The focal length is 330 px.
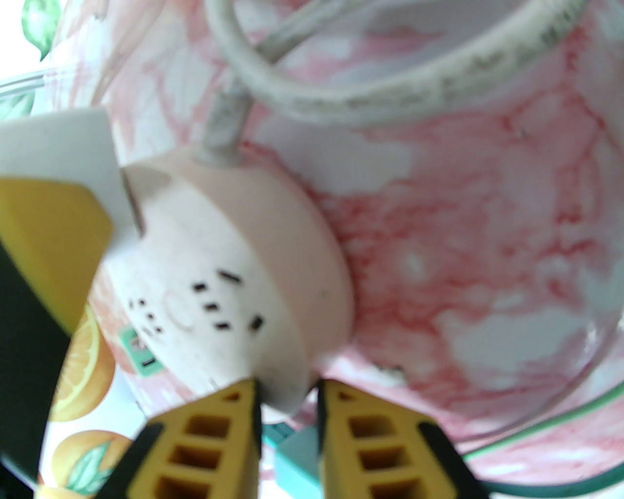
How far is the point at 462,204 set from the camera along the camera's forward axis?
0.213ft

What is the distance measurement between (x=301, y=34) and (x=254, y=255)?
1.99 inches

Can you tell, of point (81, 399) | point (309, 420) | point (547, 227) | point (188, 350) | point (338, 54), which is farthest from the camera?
point (81, 399)

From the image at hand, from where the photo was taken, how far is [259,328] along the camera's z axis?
0.078 m

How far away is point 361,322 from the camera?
0.312 ft

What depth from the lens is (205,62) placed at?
0.105m

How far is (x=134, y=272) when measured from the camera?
0.334ft

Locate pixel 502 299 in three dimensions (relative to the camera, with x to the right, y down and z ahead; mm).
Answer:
(50, 15, 63)

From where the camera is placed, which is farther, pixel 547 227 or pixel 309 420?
pixel 309 420

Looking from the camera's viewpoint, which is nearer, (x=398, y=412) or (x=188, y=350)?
(x=398, y=412)

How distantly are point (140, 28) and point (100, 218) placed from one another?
127mm

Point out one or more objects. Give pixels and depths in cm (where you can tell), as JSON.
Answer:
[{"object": "round pink socket", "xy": [252, 252], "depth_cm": 6.9}, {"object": "white cord", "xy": [390, 92]}]

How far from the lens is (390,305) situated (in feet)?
0.283

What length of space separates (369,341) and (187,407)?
0.057m

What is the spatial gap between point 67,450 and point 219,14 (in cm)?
80.8

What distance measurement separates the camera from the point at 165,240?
83mm

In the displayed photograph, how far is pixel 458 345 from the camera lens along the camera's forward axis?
0.075 meters

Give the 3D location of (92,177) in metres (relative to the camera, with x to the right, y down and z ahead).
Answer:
(-0.054, -0.016, 0.074)
